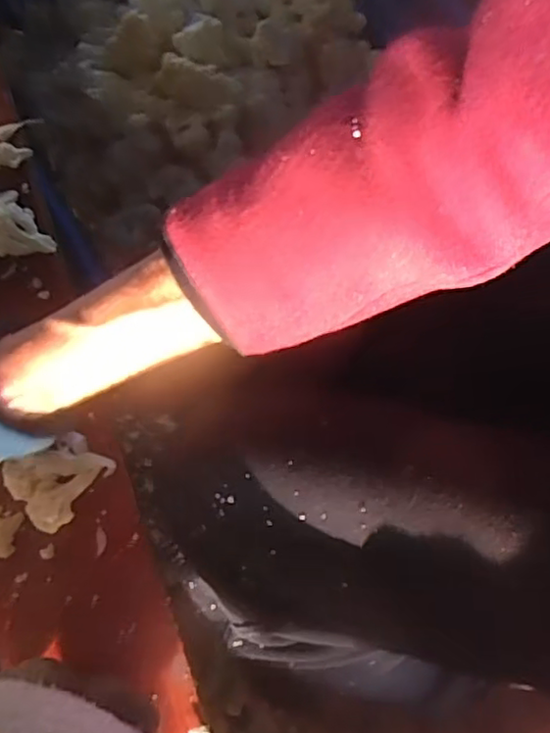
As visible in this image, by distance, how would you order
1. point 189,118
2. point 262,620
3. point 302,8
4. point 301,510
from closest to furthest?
point 301,510
point 262,620
point 189,118
point 302,8

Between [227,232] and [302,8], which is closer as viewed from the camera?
[227,232]

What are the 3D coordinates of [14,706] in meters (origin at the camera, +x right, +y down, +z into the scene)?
(-0.093, 0.122, 0.234)

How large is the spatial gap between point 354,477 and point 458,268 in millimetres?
103

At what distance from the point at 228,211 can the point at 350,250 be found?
0.053 meters

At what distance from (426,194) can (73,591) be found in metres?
0.244

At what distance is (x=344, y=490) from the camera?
0.862 ft

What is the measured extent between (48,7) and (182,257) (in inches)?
22.27

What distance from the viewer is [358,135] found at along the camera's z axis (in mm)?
266

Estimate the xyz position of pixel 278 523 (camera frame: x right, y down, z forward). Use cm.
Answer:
(0.2, 6.5, 26.6)

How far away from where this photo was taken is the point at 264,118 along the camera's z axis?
0.539 meters

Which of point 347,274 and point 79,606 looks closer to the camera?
point 347,274

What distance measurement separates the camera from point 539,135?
24.4 centimetres

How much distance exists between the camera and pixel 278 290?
275 mm

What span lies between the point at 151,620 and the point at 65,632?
0.041m

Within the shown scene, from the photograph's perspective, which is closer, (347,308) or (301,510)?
(301,510)

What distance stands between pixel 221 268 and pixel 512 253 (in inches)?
5.01

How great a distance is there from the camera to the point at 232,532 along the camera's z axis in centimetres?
27.6

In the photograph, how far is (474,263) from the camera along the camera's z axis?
0.937 ft

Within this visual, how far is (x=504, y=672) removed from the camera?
285 millimetres

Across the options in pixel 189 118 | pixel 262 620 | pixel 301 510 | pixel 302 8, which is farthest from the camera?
pixel 302 8

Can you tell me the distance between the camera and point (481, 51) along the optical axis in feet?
0.768

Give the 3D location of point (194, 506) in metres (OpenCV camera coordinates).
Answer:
(-0.035, 0.061, 0.282)
